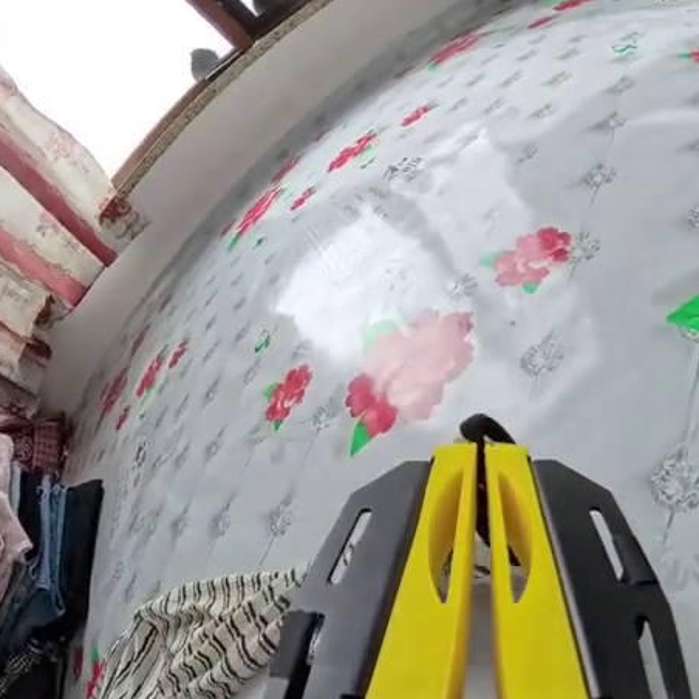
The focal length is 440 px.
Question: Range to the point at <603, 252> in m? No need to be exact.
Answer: 0.4 m or so.

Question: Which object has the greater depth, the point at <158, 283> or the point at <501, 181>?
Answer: It's the point at <158, 283>.

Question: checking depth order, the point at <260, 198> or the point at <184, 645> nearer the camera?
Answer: That's the point at <184, 645>.

